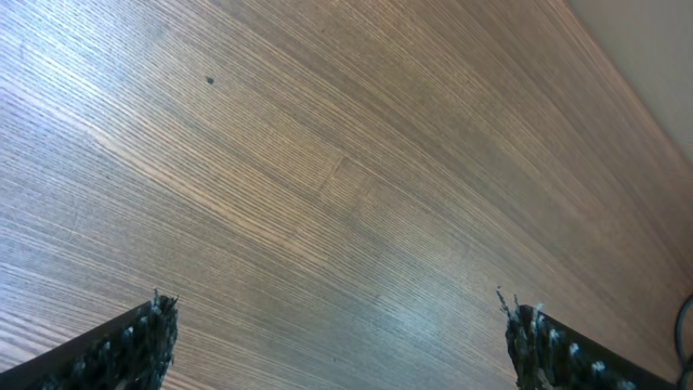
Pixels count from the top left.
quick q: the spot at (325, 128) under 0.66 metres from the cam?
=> yes
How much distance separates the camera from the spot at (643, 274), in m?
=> 0.474 metres
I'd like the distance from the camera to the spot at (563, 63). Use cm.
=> 38.6 centimetres
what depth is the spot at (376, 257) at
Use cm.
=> 32.8 centimetres
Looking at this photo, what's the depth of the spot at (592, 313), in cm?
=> 44.5 centimetres
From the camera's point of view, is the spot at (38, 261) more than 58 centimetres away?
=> no
